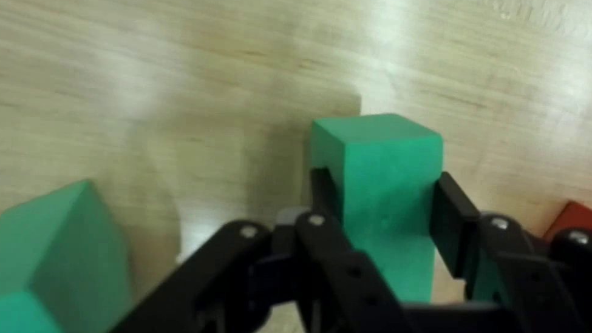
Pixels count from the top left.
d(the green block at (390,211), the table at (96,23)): 12.8 centimeters
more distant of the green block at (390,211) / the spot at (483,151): The spot at (483,151)
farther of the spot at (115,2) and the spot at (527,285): The spot at (115,2)
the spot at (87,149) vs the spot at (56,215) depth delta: 2.6 centimeters
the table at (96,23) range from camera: 16.6 centimeters
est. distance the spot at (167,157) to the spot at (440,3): 13.5 centimeters
